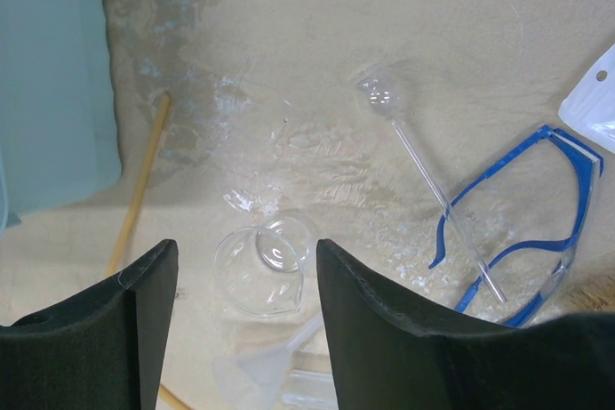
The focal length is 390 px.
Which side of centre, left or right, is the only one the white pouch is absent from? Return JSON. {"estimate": "left"}
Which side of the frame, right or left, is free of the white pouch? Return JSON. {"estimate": "left"}
